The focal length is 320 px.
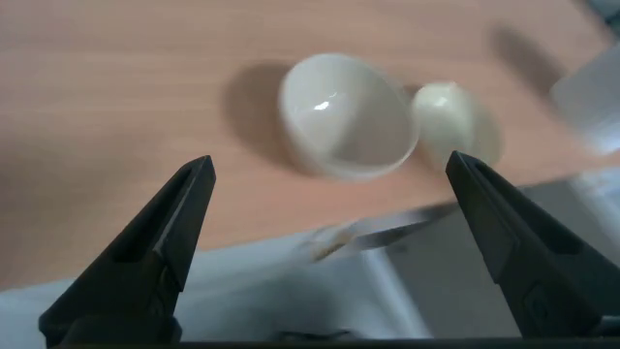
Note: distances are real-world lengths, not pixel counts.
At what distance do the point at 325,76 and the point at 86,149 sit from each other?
0.242 m

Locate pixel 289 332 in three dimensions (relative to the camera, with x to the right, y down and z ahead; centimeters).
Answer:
(-6.1, 48.3, 99.5)

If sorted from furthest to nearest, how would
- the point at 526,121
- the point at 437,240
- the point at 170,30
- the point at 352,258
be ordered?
the point at 352,258 → the point at 437,240 → the point at 526,121 → the point at 170,30

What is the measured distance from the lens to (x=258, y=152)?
334 mm

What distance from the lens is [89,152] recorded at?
0.913 feet

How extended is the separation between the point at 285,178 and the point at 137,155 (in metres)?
0.142

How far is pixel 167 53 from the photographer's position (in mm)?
345

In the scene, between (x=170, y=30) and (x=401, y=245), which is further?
(x=401, y=245)

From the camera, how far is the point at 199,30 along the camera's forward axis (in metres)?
0.372

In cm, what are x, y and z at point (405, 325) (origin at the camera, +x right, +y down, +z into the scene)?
(34.3, 51.8, 111.3)

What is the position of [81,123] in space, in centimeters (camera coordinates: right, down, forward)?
(-20.7, -5.0, 28.6)

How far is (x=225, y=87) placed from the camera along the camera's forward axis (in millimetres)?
352

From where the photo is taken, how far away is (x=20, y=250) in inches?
9.25

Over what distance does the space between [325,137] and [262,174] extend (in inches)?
3.52

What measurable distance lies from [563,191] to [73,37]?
740 mm

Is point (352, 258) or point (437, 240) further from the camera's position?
point (352, 258)

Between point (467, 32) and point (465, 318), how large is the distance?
711 millimetres

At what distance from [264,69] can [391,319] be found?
3.343 ft

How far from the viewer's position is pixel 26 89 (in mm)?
282

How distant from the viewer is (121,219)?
0.266 meters

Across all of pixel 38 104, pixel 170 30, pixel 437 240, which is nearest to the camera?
pixel 38 104

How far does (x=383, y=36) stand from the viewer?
0.483 m

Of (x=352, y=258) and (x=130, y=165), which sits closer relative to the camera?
(x=130, y=165)
